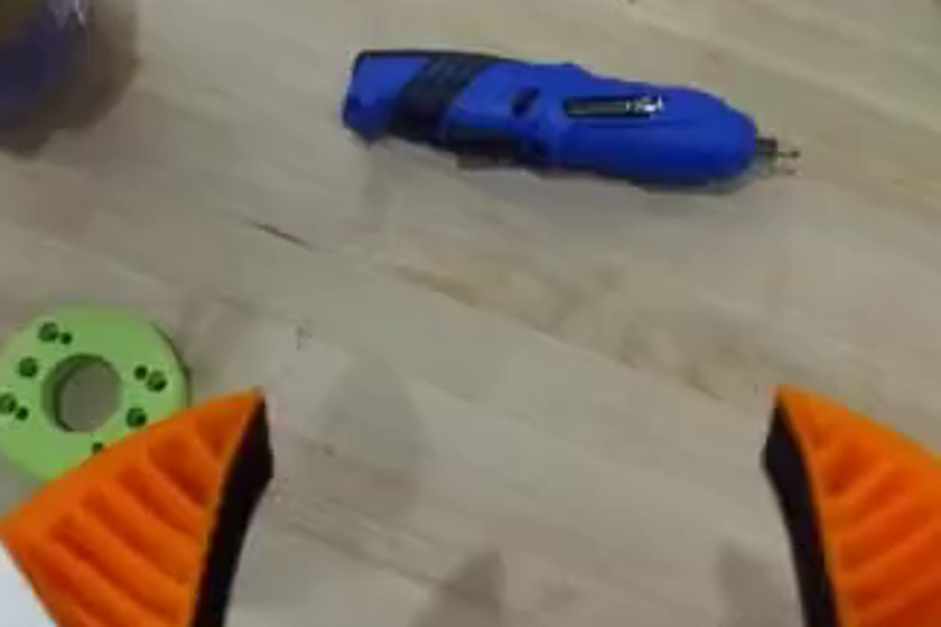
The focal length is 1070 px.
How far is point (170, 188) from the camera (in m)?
0.553
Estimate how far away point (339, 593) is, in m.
0.508
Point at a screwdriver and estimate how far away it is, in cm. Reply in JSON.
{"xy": [537, 115], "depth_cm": 52.4}
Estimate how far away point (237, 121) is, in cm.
56.4
